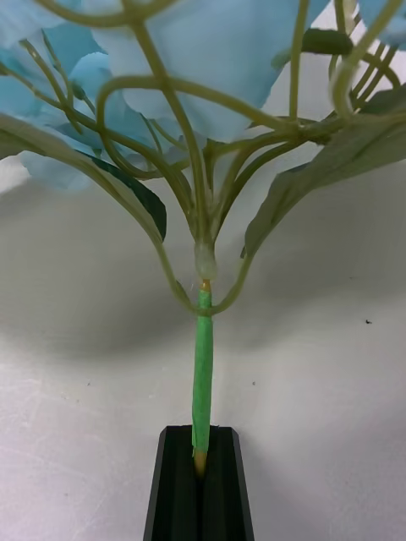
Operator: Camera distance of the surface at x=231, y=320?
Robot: That's 4.5in.
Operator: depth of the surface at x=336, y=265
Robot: Looks like 4.5in.
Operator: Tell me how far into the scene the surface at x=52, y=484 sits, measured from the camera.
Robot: 4.2in.
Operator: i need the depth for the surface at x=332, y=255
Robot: Roughly 4.6in from the viewpoint.
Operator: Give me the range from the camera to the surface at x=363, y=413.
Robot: Roughly 4.2in.
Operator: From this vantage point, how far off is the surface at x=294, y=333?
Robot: It's 4.4in away.
